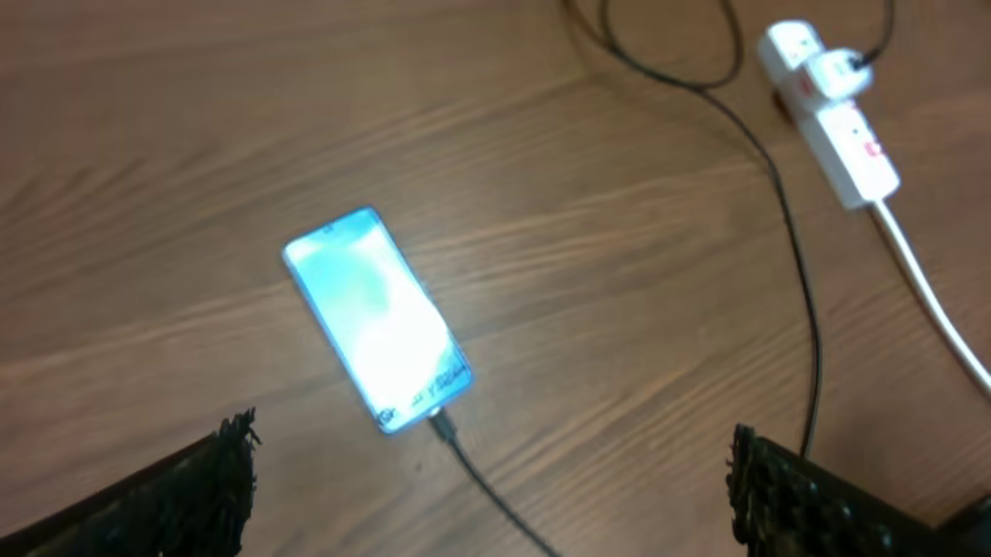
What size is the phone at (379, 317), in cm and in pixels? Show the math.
True span ≈ 15.7 cm
Edge pixels: (326, 225), (432, 410)
Apparent span = sqrt((432 - 326)^2 + (410 - 225)^2) = 213 px
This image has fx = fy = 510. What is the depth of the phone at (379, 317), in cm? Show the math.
Depth = focal length * true span / apparent span = 510 * 15.7 / 213 = 37.6 cm
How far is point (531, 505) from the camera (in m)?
0.362
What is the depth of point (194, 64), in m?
0.392
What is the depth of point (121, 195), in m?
0.354
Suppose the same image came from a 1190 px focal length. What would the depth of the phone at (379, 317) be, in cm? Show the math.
Depth = focal length * true span / apparent span = 1190 * 15.7 / 213 = 87.7 cm
